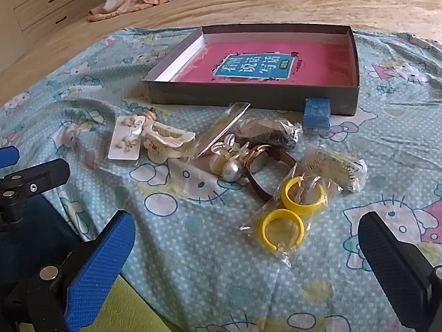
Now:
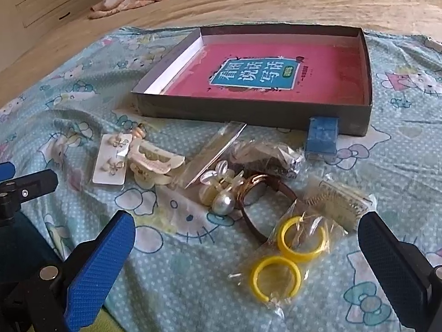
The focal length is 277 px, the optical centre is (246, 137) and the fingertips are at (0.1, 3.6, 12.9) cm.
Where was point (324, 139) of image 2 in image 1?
[318, 115]
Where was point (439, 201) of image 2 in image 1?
[422, 167]
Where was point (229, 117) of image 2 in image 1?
[233, 101]
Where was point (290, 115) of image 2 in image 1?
[287, 99]
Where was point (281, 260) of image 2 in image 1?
[286, 212]
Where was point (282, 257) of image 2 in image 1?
[286, 209]
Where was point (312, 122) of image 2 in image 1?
[307, 102]
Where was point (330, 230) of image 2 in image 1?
[327, 186]
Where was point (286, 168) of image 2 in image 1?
[287, 138]
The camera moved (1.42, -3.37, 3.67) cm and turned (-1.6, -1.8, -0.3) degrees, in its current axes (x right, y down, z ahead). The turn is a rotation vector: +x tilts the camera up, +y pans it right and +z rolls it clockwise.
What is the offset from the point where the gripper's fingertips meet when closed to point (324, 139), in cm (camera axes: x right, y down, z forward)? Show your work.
Match in image 1: (318, 115)
Lens distortion: small
Without the rotation = (318, 115) rotated by (1.6, 1.8, 0.3) degrees = (328, 107)
Disparity in y = 107 − 139 = -32 px
Pixels from centre = 107 − 137 = -30 px
Depth = (focal length × move down − pixels from centre × move ahead) / disparity = (277 × (-3.37) − (-30) × 3.67) / (-32) = (-933.49 − (-110.1)) / (-32) = -823.39 / (-32) = 25.7 cm
Right of the camera ≈ 7.5 cm
Down from the camera ≈ 0.2 cm
From the fingertips = (right, down, depth) − fingertips = (7.5, 0.2, 25.7) − (0.1, 3.6, 12.9) = (7.4, -3.4, 12.8) cm
Between the fingers? no
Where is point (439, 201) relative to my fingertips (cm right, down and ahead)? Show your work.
Match in image 1: (422, 167)
Lens distortion: too large to triangulate
Estimated depth ≈ 20.5 cm
Right of the camera ≈ 17.8 cm
Down from the camera ≈ 5.9 cm
From the fingertips = (right, down, depth) − fingertips = (17.8, 5.9, 20.5) − (0.1, 3.6, 12.9) = (17.7, 2.3, 7.6) cm
Between the fingers? no
